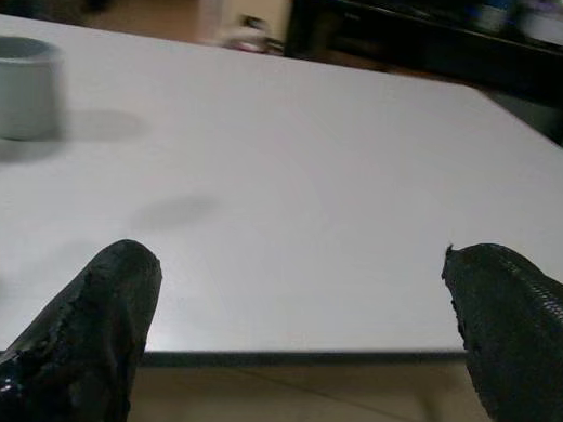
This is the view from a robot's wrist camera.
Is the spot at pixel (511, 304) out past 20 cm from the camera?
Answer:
no
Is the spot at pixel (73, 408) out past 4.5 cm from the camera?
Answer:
yes
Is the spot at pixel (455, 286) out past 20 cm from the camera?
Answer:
no
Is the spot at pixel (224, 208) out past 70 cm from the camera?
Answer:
no
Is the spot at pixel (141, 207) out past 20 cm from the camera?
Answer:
yes
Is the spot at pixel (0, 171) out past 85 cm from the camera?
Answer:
no
